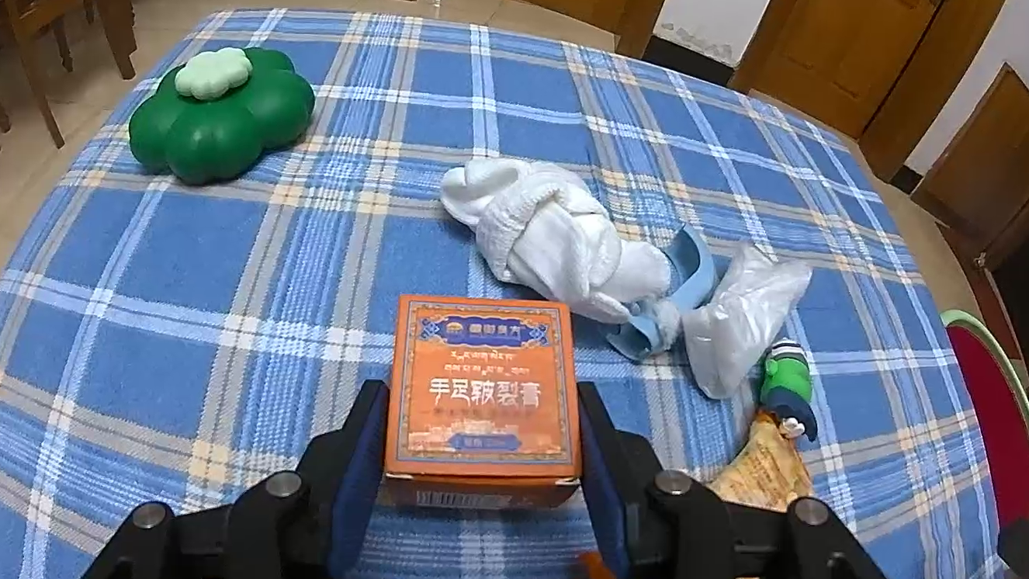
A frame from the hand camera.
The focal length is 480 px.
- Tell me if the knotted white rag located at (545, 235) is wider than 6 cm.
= No
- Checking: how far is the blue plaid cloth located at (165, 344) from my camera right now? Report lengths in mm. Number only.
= 140
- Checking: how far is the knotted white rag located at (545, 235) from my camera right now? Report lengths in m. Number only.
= 0.158
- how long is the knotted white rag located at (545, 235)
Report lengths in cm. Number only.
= 7.6
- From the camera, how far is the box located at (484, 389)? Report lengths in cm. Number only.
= 10.7
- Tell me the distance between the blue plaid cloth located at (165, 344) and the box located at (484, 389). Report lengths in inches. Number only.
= 4.6
